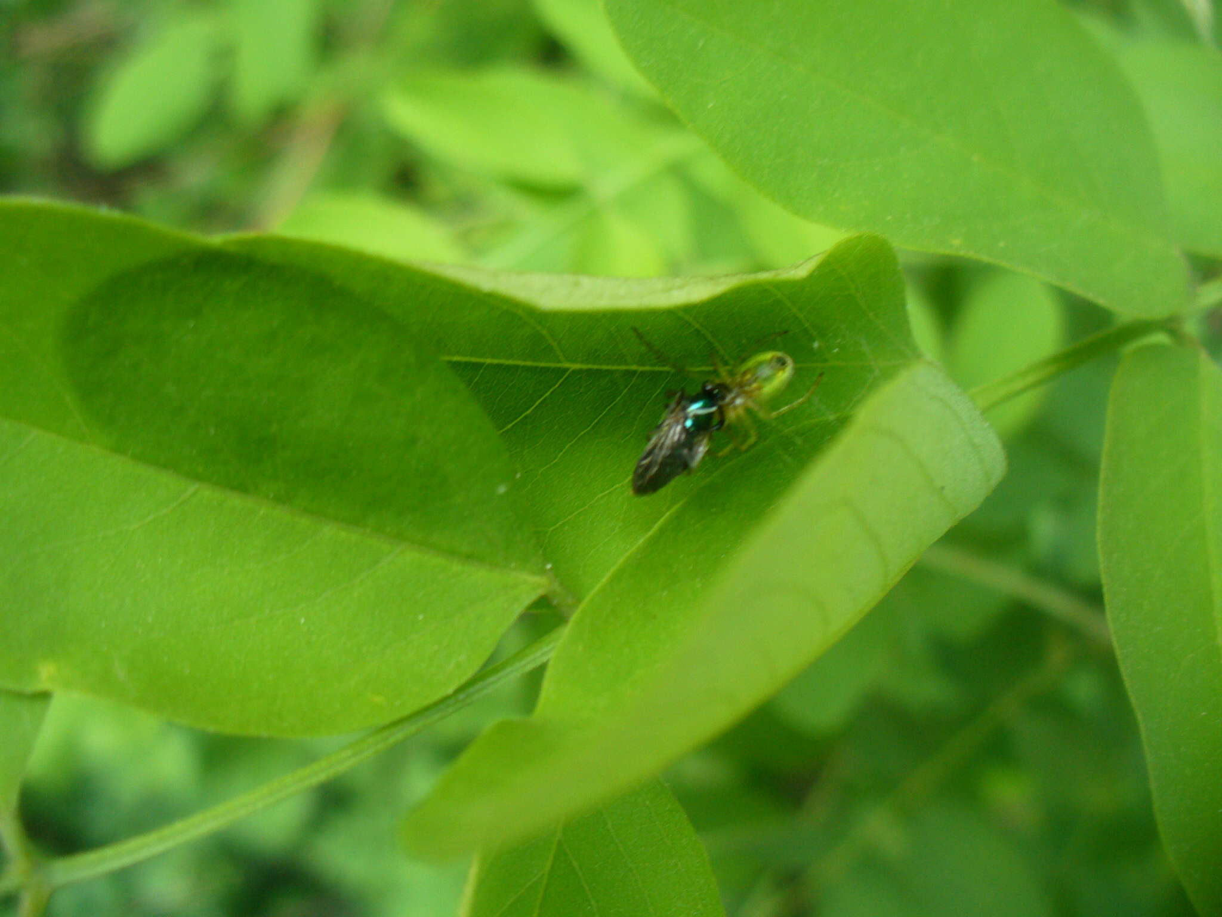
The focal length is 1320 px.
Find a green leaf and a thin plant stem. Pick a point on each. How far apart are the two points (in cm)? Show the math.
Green leaf: pixel (621, 384), depth: about 6.6 cm
Thin plant stem: pixel (1064, 361), depth: about 7.0 cm
Gap in the image plane: about 2.4 cm
Depth gap = 7.0 - 6.6 = 0.4 cm
Total distance = sqrt(gap in the image plane^2 + depth gap^2) = sqrt(2.4^2 + 0.4^2) = 2.4 cm
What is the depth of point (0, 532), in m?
0.065
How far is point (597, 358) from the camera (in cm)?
6.5
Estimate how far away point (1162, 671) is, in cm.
6.3
